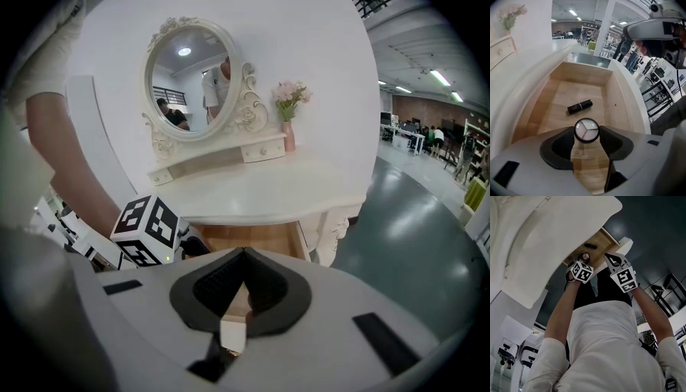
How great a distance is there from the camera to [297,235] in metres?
0.247

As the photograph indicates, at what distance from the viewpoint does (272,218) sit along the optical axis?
0.696ft

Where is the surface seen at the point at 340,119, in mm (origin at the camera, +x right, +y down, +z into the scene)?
(470, -372, 419)

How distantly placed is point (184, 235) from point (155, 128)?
2.177ft

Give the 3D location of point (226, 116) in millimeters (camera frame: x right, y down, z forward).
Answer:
(-89, -343, 455)

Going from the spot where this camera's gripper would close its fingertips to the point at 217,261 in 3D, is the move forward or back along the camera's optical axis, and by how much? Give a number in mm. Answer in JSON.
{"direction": "back", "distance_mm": 26}

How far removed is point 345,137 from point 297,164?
1.362ft

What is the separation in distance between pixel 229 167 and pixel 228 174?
0.254 ft

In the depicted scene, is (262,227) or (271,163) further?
(271,163)

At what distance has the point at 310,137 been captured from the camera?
48.9 centimetres

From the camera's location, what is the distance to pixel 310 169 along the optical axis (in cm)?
31.7

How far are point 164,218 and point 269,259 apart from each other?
141 millimetres

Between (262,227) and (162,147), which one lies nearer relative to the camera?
(262,227)

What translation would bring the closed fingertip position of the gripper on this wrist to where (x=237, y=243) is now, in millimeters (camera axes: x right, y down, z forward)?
(-19, 96, 223)

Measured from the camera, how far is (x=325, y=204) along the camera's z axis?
0.201 metres

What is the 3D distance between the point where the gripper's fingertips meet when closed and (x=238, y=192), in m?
0.204

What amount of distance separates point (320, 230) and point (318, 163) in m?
0.213

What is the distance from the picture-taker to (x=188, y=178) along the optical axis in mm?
517

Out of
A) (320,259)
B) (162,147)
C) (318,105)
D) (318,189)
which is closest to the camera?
(318,189)

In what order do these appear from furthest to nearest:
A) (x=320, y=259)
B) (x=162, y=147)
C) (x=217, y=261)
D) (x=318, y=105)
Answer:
(x=162, y=147), (x=318, y=105), (x=320, y=259), (x=217, y=261)

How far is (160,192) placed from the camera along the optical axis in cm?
47.9

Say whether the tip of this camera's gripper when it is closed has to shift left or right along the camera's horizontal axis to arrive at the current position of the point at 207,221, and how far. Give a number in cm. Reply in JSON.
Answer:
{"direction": "left", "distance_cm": 8.1}

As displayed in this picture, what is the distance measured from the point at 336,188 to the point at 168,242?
330 millimetres

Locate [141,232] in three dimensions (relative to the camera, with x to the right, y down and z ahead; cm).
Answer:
(-11.1, 4.1, 9.5)

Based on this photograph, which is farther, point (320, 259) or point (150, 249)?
point (320, 259)

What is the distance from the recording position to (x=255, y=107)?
432mm

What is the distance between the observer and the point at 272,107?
16.85 inches
